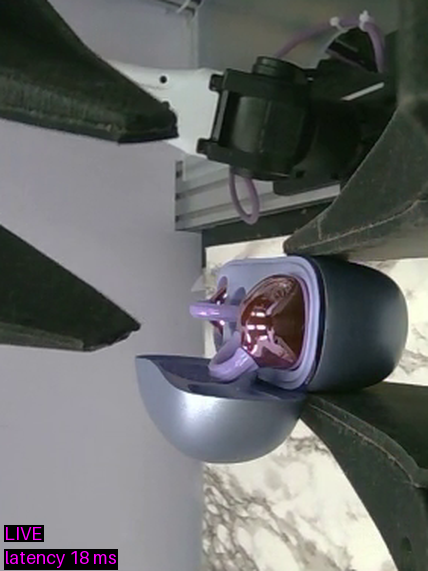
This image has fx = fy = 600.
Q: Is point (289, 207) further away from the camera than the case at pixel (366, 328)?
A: Yes.
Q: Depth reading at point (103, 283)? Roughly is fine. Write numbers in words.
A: Twenty-nine inches.
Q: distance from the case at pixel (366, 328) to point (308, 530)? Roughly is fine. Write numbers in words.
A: Twenty inches.
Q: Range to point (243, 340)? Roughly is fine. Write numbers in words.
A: Five inches.
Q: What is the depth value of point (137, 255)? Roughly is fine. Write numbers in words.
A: Thirty inches.
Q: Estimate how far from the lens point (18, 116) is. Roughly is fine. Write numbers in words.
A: Four inches.
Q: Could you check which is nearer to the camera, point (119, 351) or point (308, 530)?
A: Point (308, 530).
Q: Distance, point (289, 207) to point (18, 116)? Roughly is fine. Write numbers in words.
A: Twenty-one inches.
